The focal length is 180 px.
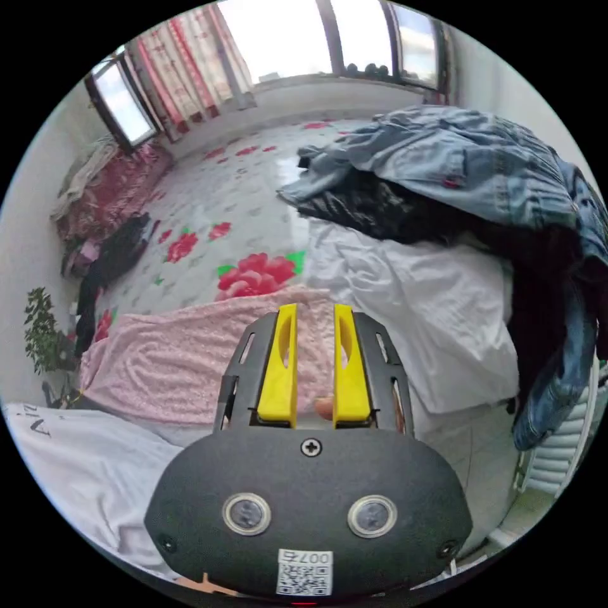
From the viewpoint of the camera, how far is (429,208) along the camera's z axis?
22.0 cm

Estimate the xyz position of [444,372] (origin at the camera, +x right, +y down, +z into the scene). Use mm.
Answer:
(237, 105, 230)

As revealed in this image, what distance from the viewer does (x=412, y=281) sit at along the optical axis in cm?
26.2

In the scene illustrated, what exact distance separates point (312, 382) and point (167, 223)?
97.1cm

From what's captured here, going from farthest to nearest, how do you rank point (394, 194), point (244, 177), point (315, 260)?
point (244, 177), point (315, 260), point (394, 194)

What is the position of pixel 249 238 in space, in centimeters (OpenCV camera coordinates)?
(-16.2, -21.3, 50.5)

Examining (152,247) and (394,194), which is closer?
(394,194)

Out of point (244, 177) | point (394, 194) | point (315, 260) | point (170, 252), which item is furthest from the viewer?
point (244, 177)

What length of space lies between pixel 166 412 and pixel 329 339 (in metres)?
0.451

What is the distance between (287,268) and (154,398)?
50.4 centimetres

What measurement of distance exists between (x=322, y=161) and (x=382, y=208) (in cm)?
36.7

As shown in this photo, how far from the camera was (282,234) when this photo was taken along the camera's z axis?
48.6cm

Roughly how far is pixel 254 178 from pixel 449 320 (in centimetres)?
87.6

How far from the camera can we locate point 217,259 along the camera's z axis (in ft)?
1.626

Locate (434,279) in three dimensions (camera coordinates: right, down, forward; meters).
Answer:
(0.204, -0.045, 0.229)

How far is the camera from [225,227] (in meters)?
0.553

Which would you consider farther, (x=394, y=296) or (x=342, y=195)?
(x=342, y=195)

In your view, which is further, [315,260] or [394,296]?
[315,260]

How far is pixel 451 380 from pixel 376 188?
42.5cm

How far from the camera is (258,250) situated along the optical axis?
477 millimetres

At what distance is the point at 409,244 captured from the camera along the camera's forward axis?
289 mm

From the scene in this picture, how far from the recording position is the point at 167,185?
96.4 cm

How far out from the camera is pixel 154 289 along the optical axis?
51.5 centimetres
